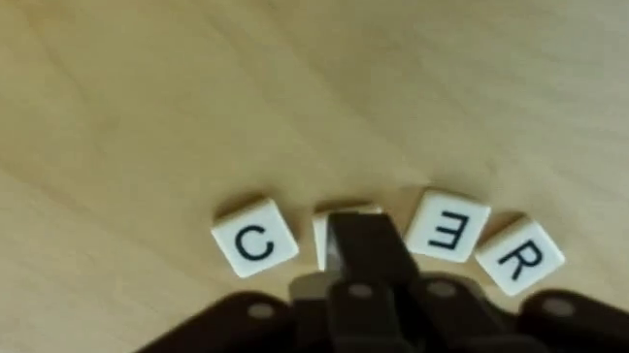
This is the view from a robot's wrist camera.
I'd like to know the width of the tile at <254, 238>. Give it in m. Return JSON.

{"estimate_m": 0.019}

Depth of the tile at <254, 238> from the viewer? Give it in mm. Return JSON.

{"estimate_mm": 193}

